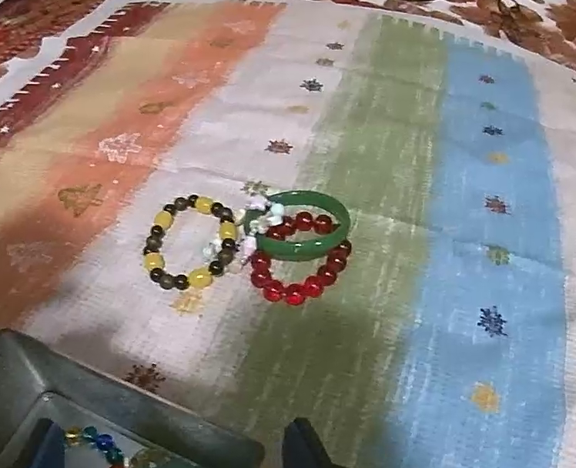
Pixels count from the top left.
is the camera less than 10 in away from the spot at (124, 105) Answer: no
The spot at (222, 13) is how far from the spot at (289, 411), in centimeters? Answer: 57.3 cm or so.
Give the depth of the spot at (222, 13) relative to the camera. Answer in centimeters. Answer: It's roughly 63.0 cm from the lens.
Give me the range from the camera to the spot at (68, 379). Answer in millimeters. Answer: Somewhere near 205 mm.
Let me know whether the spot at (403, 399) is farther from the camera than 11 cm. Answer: yes
